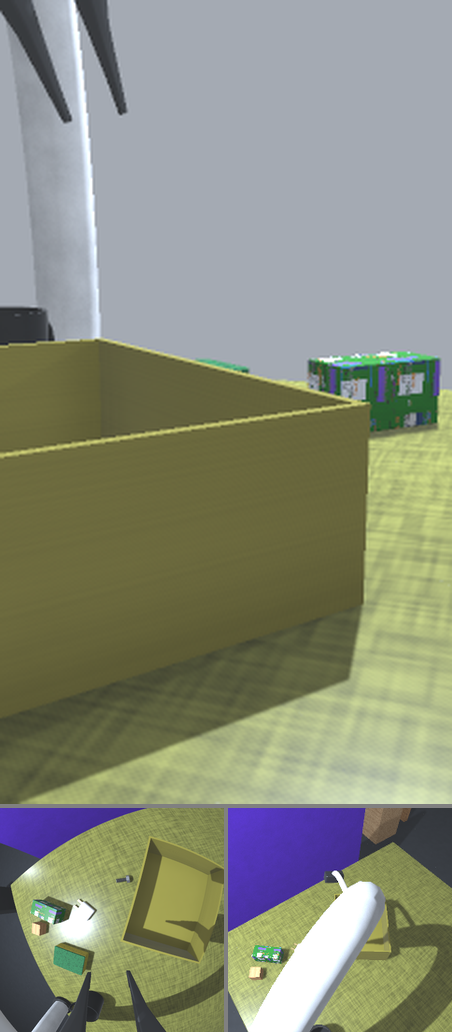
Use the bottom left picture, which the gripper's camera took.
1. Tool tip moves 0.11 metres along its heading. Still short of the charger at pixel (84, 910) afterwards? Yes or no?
Yes
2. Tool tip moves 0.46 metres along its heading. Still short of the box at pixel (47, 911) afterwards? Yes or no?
No
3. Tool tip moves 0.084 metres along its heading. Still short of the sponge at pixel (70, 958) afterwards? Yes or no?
Yes
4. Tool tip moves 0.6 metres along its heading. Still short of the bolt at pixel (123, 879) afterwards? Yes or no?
No
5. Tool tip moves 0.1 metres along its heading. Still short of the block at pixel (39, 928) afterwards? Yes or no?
Yes
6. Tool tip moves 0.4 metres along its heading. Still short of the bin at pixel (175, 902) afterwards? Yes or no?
No
